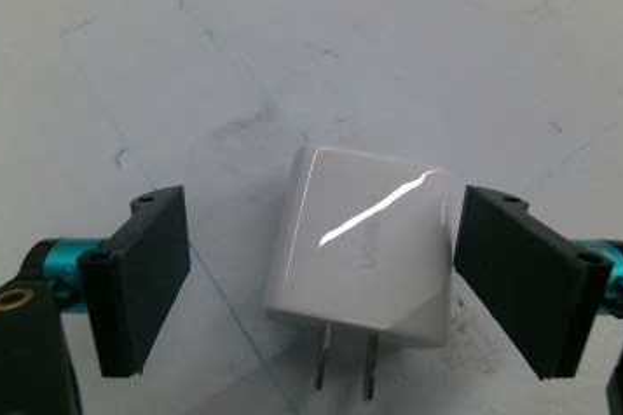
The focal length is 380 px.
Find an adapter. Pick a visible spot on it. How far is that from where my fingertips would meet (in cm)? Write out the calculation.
Where the fingertips would meet: pixel (322, 230), depth ≈ 11.4 cm
Adapter: pixel (360, 271), depth ≈ 9.4 cm
Forward = object depth - fingertip depth = 9.4 - 11.4 = -2.0 cm
Right of the fingertips ≈ 0.8 cm
Down from the fingertips ≈ 0.9 cm
Straight-line distance = √(forward² + right² + down²) = √((-2.0)² + 0.8² + 0.9²) = 2.3 cm
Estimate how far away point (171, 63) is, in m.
0.152
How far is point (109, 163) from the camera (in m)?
0.133
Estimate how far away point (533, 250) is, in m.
0.073
